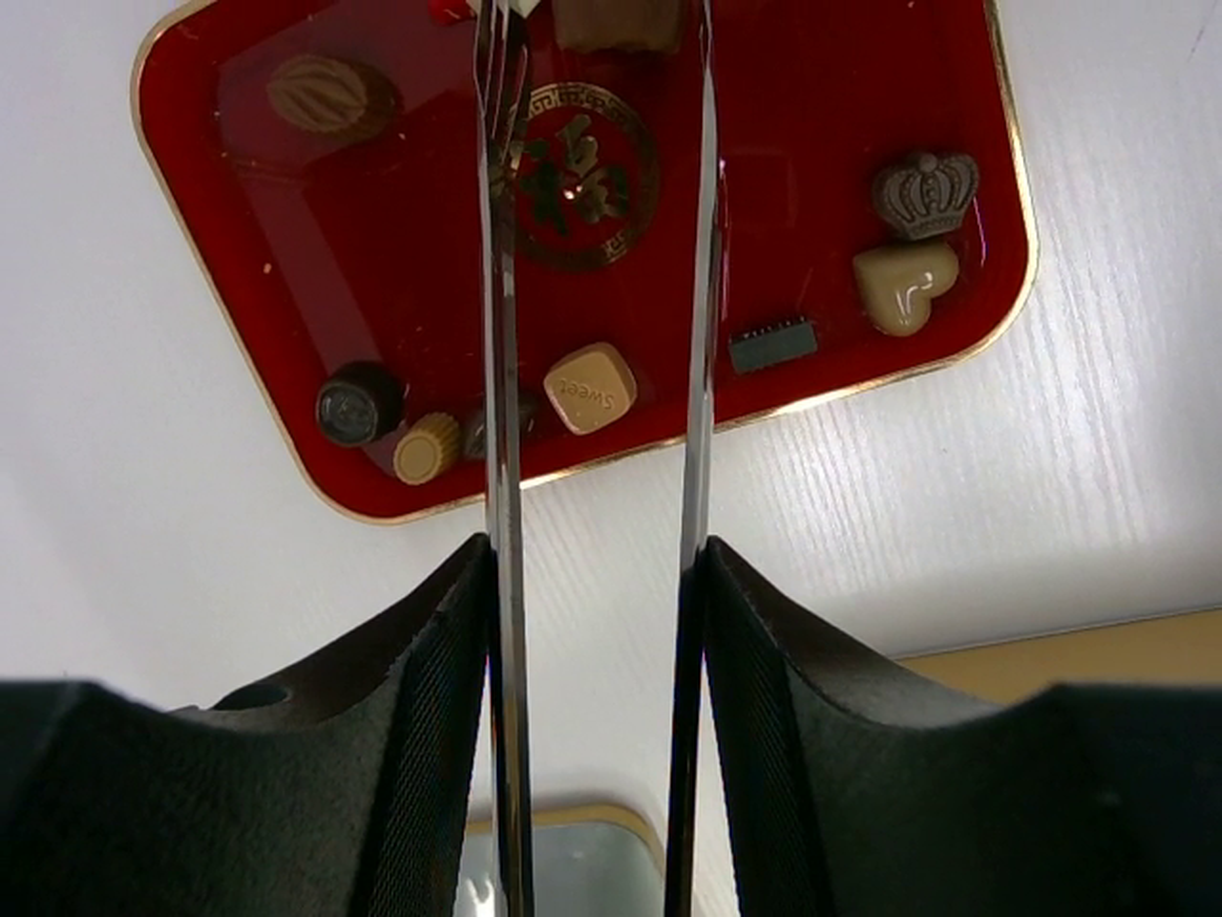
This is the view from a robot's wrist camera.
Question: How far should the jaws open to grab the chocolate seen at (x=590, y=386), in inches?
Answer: Approximately 1.1 in.

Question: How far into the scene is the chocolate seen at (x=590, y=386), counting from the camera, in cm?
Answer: That's 23.9 cm.

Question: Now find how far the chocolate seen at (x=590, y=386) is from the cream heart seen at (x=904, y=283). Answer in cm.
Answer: Around 9.8 cm, point to point.

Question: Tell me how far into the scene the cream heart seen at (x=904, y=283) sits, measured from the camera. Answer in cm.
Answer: It's roughly 21.4 cm from the lens.

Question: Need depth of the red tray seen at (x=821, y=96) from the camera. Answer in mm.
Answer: Somewhere near 211 mm.

